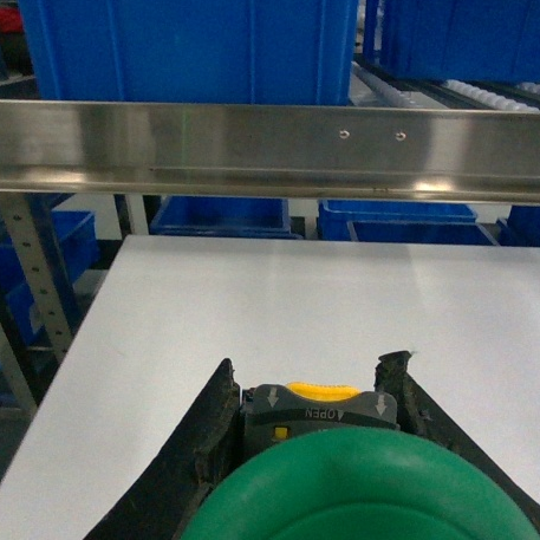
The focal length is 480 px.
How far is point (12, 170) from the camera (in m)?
0.539
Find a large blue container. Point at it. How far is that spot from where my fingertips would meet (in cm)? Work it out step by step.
Where the fingertips would meet: pixel (308, 374), depth: about 10.1 cm
Large blue container: pixel (140, 37), depth: about 45.7 cm
Ahead = object depth - fingertip depth = 45.7 - 10.1 = 35.6 cm
Right of the fingertips: about -12.9 cm
Down from the fingertips: about -24.3 cm
Distance = sqrt(ahead^2 + right^2 + down^2) = sqrt(35.6^2 + (-12.9)^2 + (-24.3)^2) = 45.0 cm
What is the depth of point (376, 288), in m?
0.533
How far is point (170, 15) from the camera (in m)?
0.446
